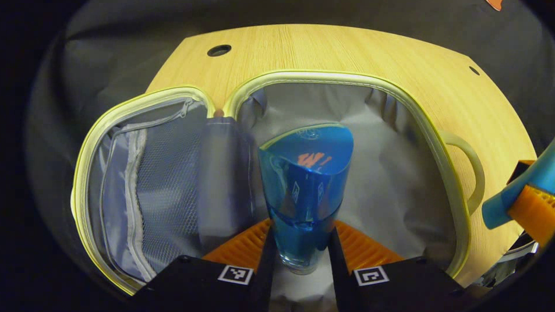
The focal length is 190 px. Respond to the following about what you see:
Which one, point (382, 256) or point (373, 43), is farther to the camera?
point (373, 43)

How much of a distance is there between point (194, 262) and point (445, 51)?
902mm

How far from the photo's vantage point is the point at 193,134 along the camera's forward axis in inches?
8.35

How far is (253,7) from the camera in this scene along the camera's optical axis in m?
0.320

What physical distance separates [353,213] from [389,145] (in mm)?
116

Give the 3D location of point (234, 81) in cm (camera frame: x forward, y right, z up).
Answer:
(32.7, -8.6, 16.0)

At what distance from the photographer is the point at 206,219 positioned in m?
0.134

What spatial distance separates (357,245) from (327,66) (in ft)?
1.221

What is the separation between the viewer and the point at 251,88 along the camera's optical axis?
8.23 inches

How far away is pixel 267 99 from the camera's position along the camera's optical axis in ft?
0.755

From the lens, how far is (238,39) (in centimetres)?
40.0

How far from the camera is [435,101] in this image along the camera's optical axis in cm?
28.6

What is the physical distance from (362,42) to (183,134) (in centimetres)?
49.5

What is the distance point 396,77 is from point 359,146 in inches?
9.97

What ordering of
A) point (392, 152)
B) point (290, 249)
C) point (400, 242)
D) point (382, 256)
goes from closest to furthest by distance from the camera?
1. point (382, 256)
2. point (290, 249)
3. point (400, 242)
4. point (392, 152)

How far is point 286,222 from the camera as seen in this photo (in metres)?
0.101

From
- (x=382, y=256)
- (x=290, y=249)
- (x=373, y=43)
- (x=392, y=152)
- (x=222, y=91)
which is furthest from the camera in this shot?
(x=373, y=43)

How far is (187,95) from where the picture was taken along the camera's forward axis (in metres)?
0.212

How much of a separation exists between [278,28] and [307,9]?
112 mm

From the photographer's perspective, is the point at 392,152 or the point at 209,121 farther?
the point at 392,152

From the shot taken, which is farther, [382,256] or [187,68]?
[187,68]

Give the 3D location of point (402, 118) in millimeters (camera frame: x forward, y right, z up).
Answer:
(195, 158, 53)

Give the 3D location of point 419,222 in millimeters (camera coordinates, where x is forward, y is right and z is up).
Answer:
(162, 164, -97)
